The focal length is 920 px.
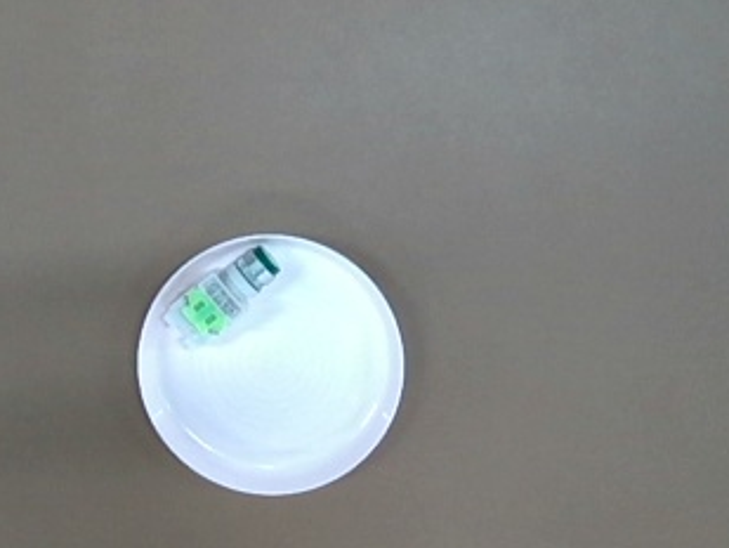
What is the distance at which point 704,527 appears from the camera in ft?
2.22

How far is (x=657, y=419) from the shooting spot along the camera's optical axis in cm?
66.4

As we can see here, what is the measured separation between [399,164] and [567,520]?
0.936ft

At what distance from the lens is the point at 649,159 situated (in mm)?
639

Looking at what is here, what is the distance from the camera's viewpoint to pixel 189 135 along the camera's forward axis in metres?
0.62

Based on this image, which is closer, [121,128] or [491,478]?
[121,128]

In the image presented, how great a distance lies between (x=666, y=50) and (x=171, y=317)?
38.1 cm

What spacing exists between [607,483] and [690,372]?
9.8cm

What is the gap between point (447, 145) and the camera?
632 mm

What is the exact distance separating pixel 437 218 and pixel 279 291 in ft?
0.40

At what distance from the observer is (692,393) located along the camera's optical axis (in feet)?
2.17

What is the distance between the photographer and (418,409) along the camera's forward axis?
25.83 inches

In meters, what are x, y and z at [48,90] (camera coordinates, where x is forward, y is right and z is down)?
(0.615, -0.218, -0.126)

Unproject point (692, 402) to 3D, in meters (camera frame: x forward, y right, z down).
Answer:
(0.664, 0.231, 0.091)

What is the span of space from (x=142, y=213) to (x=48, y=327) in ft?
0.35

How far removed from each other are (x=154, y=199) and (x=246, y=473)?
20.4cm

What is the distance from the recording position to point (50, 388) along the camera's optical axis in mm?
643

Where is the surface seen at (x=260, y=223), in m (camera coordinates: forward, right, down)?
(0.633, -0.073, -0.035)

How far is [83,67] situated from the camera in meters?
0.61

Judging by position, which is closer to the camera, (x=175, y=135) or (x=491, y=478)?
(x=175, y=135)
